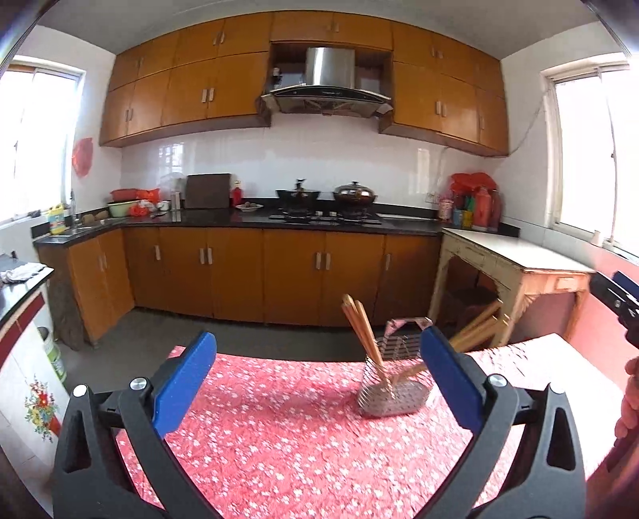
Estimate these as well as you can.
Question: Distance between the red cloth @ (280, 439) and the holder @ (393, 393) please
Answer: 231 mm

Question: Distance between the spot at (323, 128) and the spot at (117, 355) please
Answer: 2242 mm

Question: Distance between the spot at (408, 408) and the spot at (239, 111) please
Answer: 1801 mm

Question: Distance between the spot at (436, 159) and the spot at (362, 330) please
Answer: 2099 mm

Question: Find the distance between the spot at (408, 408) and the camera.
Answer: 376 mm

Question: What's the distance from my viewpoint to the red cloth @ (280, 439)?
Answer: 317 mm

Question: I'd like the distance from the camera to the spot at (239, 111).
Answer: 1410 mm

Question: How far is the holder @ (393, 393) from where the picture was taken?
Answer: 412 mm

